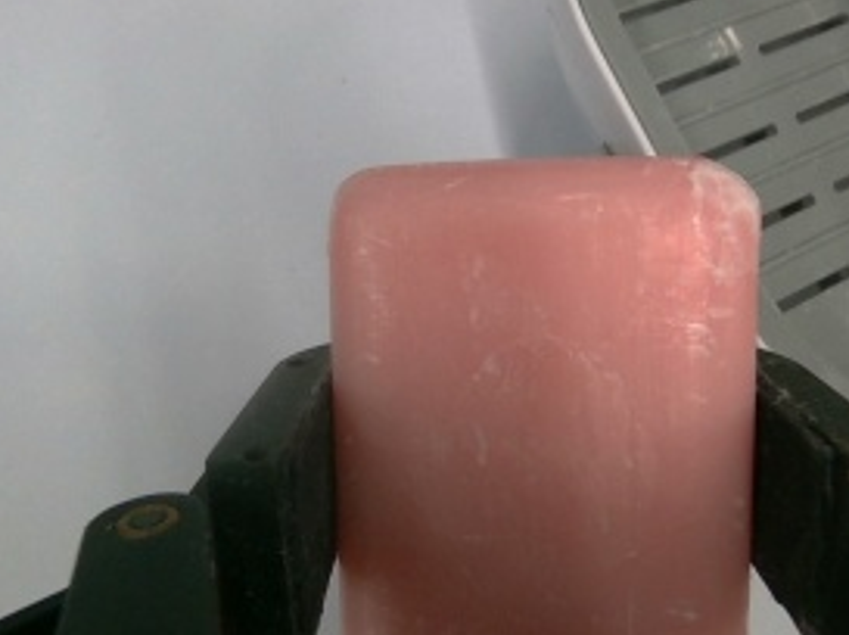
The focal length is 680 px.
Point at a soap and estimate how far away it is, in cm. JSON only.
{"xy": [545, 281], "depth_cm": 7.0}
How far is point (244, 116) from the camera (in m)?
0.179
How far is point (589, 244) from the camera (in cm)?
6.9
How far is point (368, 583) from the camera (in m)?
0.076
